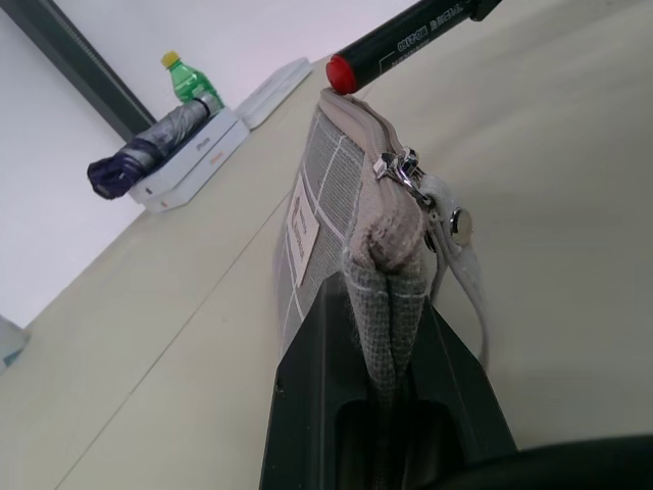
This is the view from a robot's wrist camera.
How far does the spot at (213, 315) sit from the spot at (391, 418)? Measure in inches. No need to be exact.
=> 9
The spot at (213, 315) is it farther from camera than the spot at (593, 427)? (Y/N)
=> Y
So how far is the spot at (593, 427) from the spot at (351, 347)? Measure in inches. No need to be exact.
=> 4
Determine whether the spot at (388, 163) is located at a distance greater than 2 inches from the camera. (Y/N)
=> Y
How far is the spot at (425, 183) located from the spot at (118, 431)? Measure in inches. No need to be exact.
=> 10
quick q: the spot at (118, 431) farther from cam than the spot at (351, 347)? (Y/N)
=> Y
please estimate depth for the spot at (425, 183)
Measure in inches. No need to be exact.
=> 3
